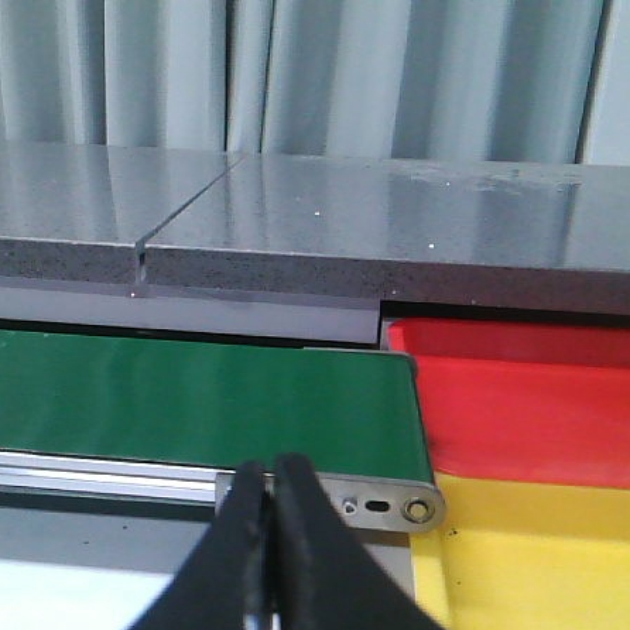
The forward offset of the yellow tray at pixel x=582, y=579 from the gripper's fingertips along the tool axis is 206 millimetres.
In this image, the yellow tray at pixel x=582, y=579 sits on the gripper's right.
